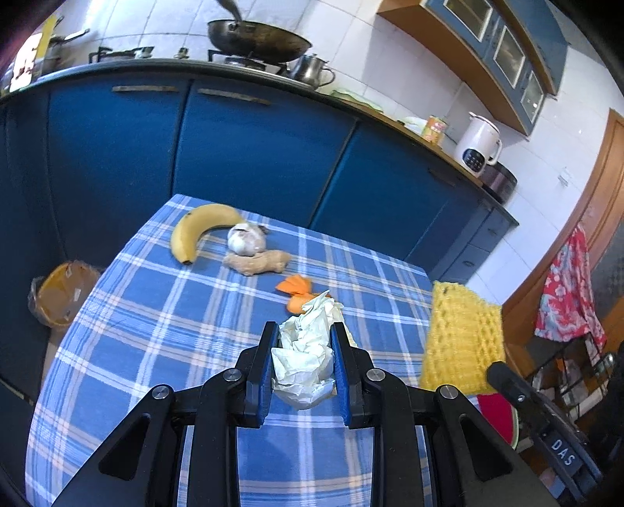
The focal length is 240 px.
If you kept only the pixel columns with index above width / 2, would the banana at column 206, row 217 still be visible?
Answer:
no
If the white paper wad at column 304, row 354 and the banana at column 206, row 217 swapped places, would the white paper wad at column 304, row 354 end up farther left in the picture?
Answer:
yes
